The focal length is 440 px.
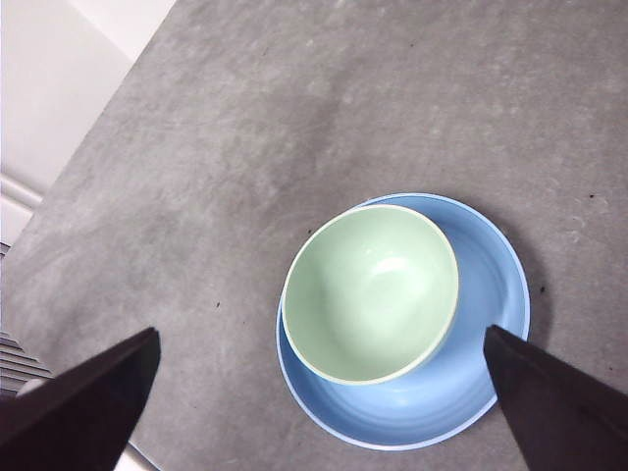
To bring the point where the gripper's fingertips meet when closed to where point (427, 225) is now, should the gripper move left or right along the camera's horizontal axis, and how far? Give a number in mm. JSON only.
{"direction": "right", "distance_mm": 73}

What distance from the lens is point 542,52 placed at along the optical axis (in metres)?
0.407

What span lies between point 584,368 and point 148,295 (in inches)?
17.04

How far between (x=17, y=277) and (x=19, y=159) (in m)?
0.734

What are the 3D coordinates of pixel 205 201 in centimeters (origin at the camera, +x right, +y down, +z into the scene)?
(-14.3, -4.0, 54.3)

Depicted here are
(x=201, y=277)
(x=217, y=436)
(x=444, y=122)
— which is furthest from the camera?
(x=201, y=277)

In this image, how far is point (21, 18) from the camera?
3.550ft

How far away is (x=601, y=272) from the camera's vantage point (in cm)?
30.3

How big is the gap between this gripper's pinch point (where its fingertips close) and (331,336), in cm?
23.1

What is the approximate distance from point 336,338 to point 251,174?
0.826 ft

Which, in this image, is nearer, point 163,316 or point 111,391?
point 111,391

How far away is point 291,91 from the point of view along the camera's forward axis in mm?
562

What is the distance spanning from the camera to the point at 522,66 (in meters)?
0.410

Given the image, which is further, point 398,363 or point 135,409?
point 398,363

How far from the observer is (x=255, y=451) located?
364 mm

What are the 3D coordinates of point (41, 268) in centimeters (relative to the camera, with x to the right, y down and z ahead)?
(-41.2, 5.0, 65.4)

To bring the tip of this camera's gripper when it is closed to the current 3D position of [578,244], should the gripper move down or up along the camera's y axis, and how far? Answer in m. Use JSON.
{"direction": "up", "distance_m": 0.022}

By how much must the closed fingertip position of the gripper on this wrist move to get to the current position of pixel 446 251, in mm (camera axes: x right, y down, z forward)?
(83, -18, 174)

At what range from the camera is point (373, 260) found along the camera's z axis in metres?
0.372

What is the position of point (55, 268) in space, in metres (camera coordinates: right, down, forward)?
(-0.381, 0.049, 0.636)

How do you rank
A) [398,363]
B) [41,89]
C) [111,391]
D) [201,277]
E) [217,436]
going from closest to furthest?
[111,391] → [398,363] → [217,436] → [201,277] → [41,89]

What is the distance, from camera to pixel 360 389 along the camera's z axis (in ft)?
1.116

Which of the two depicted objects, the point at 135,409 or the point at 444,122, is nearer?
the point at 135,409

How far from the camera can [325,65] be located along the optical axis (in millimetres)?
553

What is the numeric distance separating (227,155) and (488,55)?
320mm

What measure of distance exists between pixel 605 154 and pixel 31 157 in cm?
139.6

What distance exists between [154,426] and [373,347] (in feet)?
0.768
